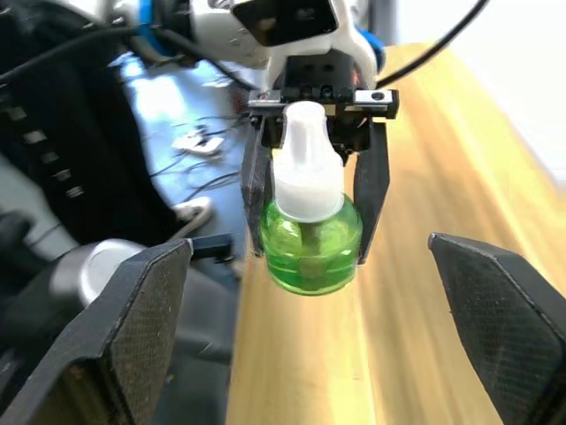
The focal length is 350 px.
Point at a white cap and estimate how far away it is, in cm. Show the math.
Pixel: (307, 167)
Edges: (308, 102), (308, 221)
Span in pixels = 221 - 102 = 119 px
True span ≈ 4.2 cm
Distance = focal length * true span / span in pixels = 350 * 4.2 / 119 = 12.4 cm
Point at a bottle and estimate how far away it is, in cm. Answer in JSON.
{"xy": [311, 223], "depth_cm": 12.9}
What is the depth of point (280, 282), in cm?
14.8
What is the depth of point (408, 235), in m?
0.32
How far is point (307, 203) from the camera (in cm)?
12.2
